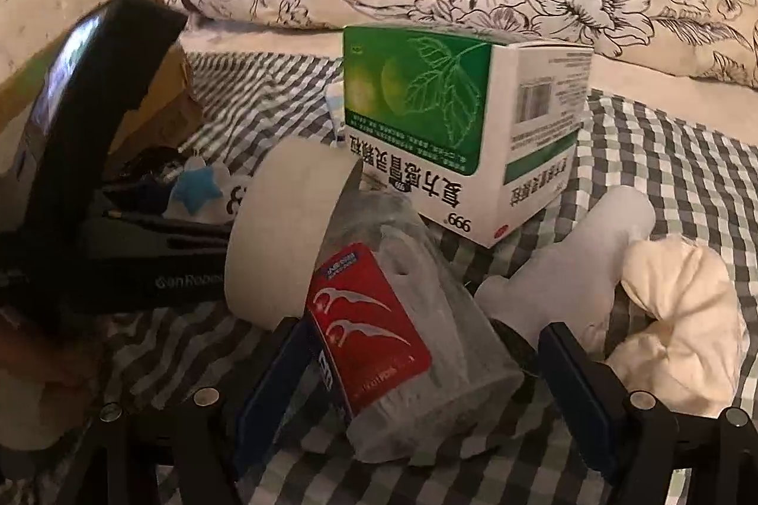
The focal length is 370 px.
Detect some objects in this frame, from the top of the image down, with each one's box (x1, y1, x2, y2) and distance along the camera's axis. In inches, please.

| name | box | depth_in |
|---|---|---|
| green and white box | [343, 26, 592, 247] | 4.7 |
| cream fabric scrunchie | [606, 236, 747, 417] | 3.5 |

